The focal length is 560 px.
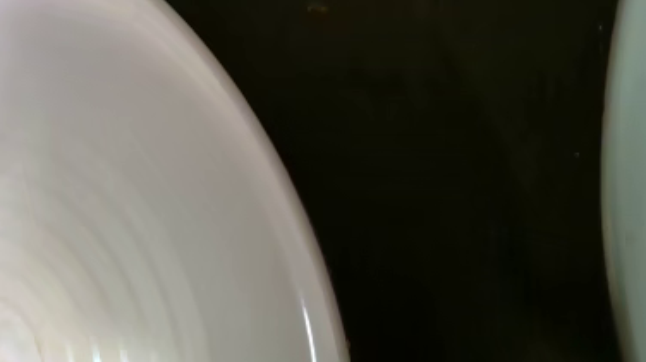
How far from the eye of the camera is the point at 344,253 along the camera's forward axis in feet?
0.33

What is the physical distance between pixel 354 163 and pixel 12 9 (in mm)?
84

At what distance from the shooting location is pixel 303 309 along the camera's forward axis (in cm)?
10.5

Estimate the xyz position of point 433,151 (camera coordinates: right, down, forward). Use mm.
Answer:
(19, -5, 94)

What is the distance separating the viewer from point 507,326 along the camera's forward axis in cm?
9.2

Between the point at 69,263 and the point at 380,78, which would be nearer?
the point at 380,78

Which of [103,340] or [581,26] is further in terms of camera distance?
[103,340]

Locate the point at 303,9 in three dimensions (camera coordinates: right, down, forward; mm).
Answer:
(-3, -31, 102)

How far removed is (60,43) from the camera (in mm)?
120

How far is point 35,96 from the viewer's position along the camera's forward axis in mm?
124

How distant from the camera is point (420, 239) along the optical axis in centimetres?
9.6

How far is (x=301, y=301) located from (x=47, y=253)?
62 millimetres

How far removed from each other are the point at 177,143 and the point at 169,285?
3.0cm

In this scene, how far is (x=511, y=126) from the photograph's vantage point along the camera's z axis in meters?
0.09

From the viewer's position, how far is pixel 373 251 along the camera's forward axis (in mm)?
99

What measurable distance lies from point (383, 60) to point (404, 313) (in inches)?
1.75

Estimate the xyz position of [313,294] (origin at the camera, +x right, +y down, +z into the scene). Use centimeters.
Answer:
(-0.2, 2.1, 10.4)

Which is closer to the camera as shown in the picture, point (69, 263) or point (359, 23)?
point (359, 23)

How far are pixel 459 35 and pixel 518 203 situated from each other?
0.097 feet

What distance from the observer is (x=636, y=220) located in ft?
0.27

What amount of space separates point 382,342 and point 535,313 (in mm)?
27
